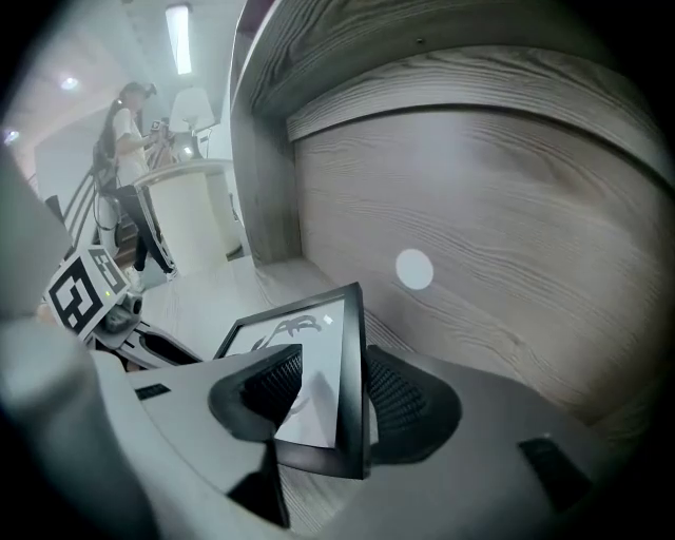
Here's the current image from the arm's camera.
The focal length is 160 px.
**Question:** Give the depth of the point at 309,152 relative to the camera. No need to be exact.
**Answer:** About 0.27 m.

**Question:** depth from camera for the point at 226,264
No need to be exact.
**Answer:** About 0.38 m.

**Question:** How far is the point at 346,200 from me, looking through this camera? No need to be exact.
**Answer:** About 0.23 m.

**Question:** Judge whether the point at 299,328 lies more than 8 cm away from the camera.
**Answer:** Yes.

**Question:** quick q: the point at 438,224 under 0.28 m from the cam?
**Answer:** Yes.

